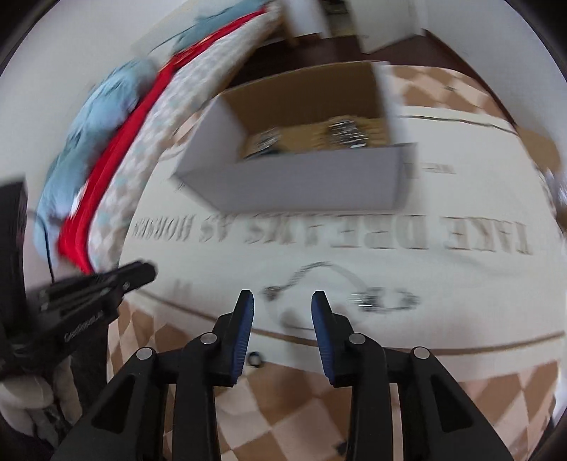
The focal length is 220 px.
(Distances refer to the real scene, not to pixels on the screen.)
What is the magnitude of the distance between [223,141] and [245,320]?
20.0 cm

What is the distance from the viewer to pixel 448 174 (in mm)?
145

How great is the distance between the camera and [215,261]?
204mm

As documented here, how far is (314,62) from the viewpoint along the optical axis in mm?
1113

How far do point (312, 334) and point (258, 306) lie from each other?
0.050m

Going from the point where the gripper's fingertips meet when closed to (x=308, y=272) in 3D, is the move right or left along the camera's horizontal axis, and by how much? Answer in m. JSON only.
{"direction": "right", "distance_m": 0.019}

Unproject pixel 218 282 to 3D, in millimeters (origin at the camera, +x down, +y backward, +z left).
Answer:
(38, -194, 58)

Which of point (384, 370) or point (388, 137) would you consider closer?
point (384, 370)

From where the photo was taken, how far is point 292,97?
19.5cm

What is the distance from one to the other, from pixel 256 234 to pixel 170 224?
13.4 centimetres

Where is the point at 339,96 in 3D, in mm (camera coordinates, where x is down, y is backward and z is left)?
(-147, -181, -59)

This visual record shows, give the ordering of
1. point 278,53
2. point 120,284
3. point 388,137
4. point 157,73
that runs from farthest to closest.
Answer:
point 278,53, point 157,73, point 388,137, point 120,284

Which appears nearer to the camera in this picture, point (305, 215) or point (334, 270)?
point (334, 270)

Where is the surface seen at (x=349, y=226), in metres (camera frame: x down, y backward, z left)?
(-0.012, -0.167, -0.054)

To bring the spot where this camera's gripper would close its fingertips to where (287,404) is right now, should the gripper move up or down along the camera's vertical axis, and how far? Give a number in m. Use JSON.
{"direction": "down", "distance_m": 0.086}

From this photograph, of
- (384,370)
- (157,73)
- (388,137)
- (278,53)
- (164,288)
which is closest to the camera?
(384,370)

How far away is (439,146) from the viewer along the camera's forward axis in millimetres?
156

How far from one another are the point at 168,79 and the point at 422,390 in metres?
0.857

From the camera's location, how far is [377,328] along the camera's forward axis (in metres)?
0.131

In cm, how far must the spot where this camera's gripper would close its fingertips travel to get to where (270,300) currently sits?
4.3

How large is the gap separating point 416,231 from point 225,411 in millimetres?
217

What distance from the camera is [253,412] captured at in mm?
137

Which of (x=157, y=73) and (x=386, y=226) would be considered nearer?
(x=386, y=226)

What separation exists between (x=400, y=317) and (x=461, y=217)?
0.094 m

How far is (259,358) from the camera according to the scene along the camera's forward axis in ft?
0.504

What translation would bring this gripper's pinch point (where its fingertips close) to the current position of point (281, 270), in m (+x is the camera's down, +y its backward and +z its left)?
(-0.013, -0.046, 0.001)

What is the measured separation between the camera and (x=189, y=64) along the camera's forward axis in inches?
21.64
